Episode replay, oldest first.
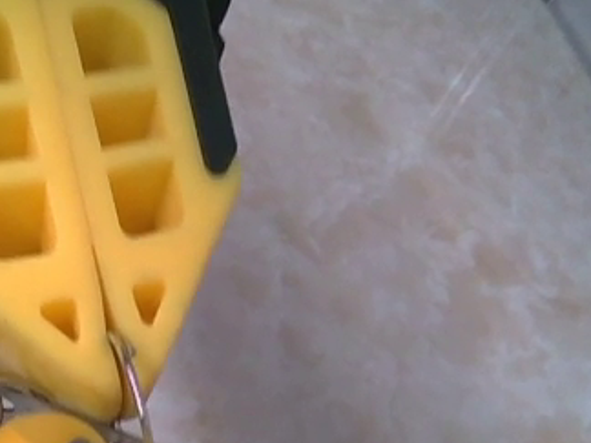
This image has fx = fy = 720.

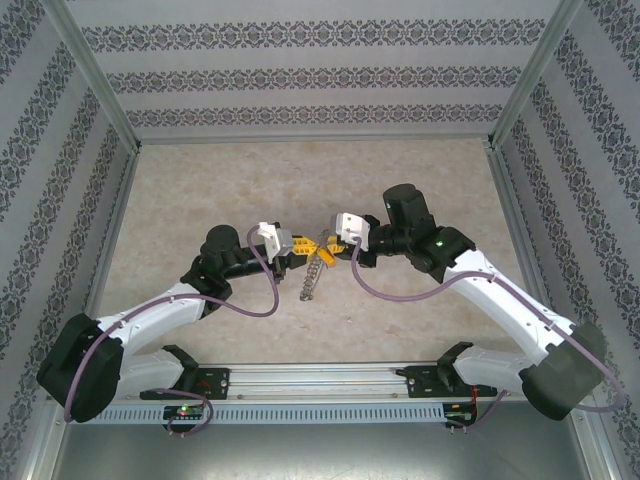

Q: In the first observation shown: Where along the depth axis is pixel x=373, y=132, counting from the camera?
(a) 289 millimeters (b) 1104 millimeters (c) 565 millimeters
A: c
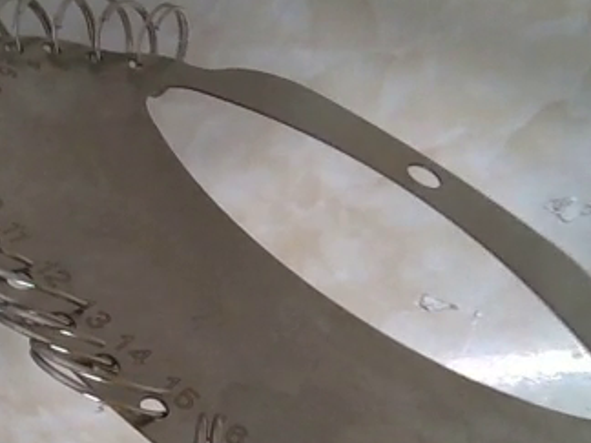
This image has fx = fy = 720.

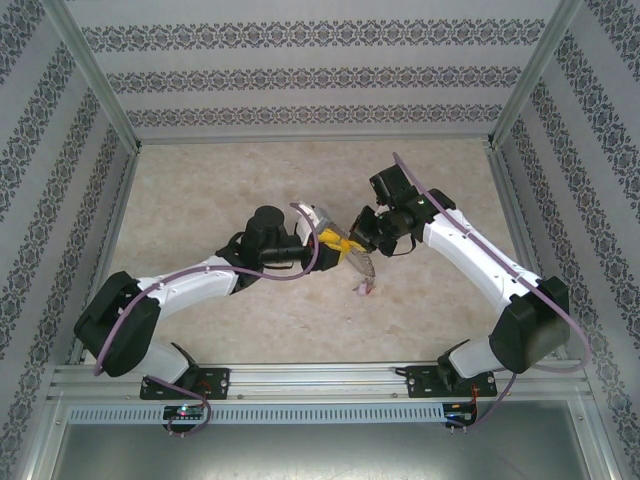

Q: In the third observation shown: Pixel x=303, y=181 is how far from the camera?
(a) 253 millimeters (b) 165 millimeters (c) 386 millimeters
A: a
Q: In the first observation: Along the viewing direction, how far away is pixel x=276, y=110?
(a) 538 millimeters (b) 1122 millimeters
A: a
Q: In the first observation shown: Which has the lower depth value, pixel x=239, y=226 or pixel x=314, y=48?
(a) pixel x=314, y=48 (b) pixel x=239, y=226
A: b
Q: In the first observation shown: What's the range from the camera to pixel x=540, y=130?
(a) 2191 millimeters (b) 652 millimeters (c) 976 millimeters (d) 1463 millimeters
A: b
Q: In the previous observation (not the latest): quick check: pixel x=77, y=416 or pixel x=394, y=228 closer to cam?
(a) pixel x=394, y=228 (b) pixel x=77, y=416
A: a
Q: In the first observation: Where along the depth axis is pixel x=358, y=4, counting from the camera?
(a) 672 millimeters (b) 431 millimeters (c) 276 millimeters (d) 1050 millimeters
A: a
